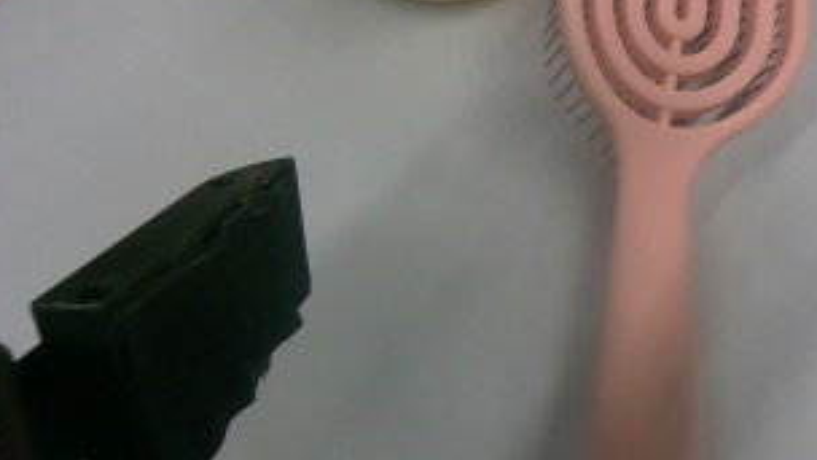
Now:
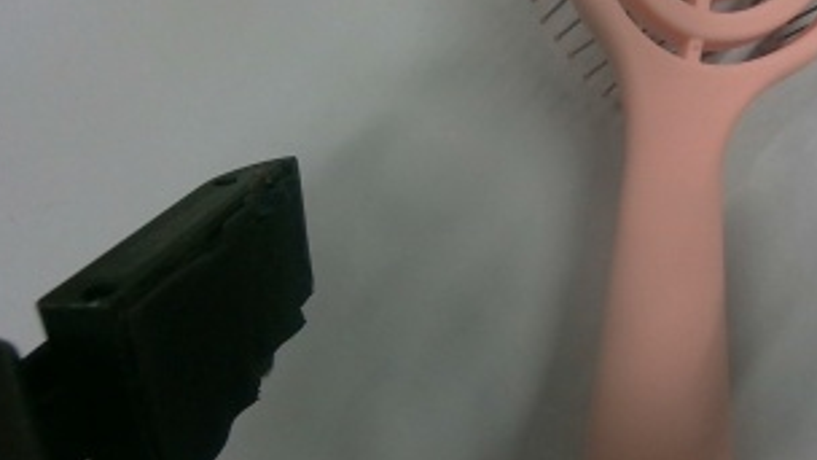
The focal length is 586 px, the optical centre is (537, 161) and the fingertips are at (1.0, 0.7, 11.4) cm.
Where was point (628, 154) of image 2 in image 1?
[617, 192]
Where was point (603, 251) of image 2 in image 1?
[603, 274]
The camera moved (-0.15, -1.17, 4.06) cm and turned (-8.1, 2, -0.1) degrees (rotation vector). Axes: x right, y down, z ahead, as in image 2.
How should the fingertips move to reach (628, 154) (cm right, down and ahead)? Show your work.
Same point in image 1: (617, 192)
Lens distortion: small
With the camera's turn undone = (617, 192) rotated by (8.1, -2, 0.1) degrees = (596, 109)
Disparity in y = 109 - 154 = -45 px
Pixels from centre = 109 - 161 = -52 px
Depth = (focal length * move down - pixels from centre * move ahead) / disparity = (586 * (-1.17) - (-52) * 4.06) / (-45) = (-685.62 - (-211.12)) / (-45) = -474.5 / (-45) = 10.5 cm
Right of the camera = (x - centre x) * depth / focal length = (628 - 537) * 10.5 / 586 = 1.6 cm
Down from the camera = (y - centre y) * depth / focal length = (154 - 161) * 10.5 / 586 = -0.1 cm
From the fingertips = (right, down, depth) - fingertips = (1.6, -0.1, 10.5) - (1.0, 0.7, 11.4) = (0.6, -0.8, -0.9) cm
Between the fingers? maybe
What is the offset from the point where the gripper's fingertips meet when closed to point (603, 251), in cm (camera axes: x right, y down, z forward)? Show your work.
Same point in image 1: (603, 274)
Lens distortion: small
With the camera's turn undone = (603, 274) rotated by (8.1, -2, 0.1) degrees = (581, 190)
Disparity in y = 190 - 251 = -61 px
Pixels from centre = 190 - 161 = 29 px
Depth = (focal length * move down - pixels from centre * move ahead) / disparity = (586 * (-1.17) - 29 * 4.06) / (-61) = (-685.62 - 117.74) / (-61) = -803.36 / (-61) = 13.2 cm
Right of the camera = (x - centre x) * depth / focal length = (603 - 537) * 13.2 / 586 = 1.5 cm
Down from the camera = (y - centre y) * depth / focal length = (251 - 161) * 13.2 / 586 = 2.0 cm
From the fingertips = (right, down, depth) - fingertips = (1.5, 2.0, 13.2) - (1.0, 0.7, 11.4) = (0.5, 1.3, 1.8) cm
Between the fingers? maybe
